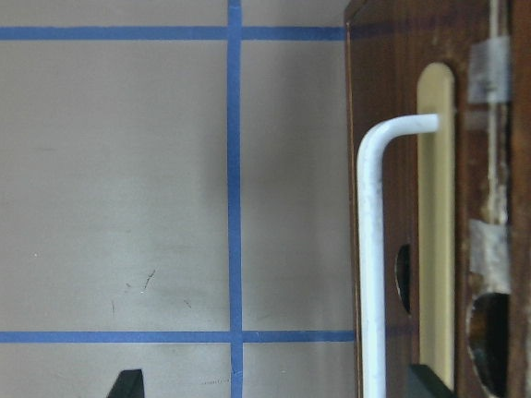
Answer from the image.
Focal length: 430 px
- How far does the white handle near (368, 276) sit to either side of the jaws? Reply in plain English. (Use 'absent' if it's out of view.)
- It comes to 4.5 centimeters right.
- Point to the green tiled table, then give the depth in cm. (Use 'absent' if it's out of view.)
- absent
